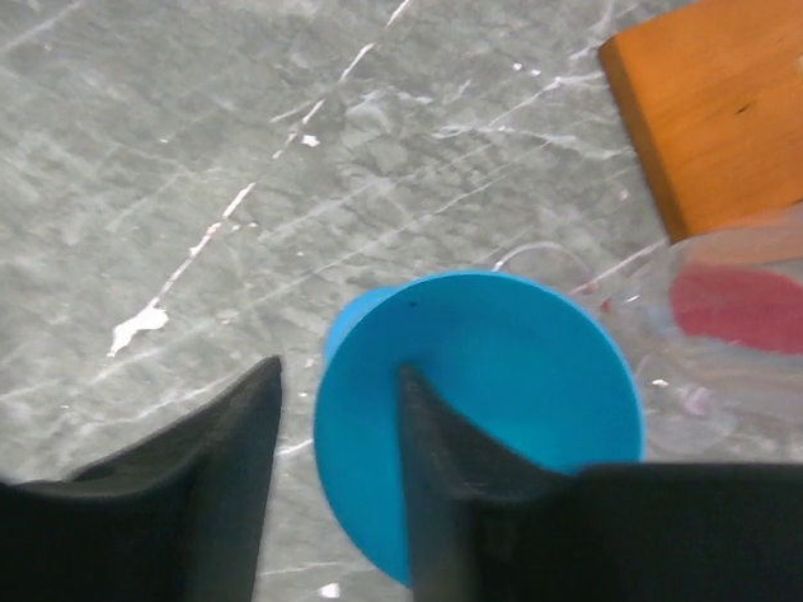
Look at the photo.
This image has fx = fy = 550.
Question: Determine the axial distance between the fingertips and the wooden block located at 746,145. (in cm) Just the number.
Answer: 17.3

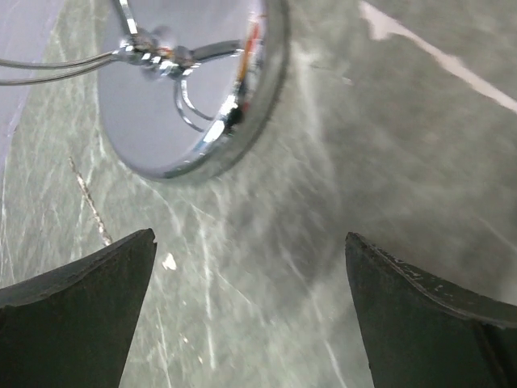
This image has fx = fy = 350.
Question: Determine the axial distance between the fingertips and the disc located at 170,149. (in cm) Just the number.
Answer: 6.2

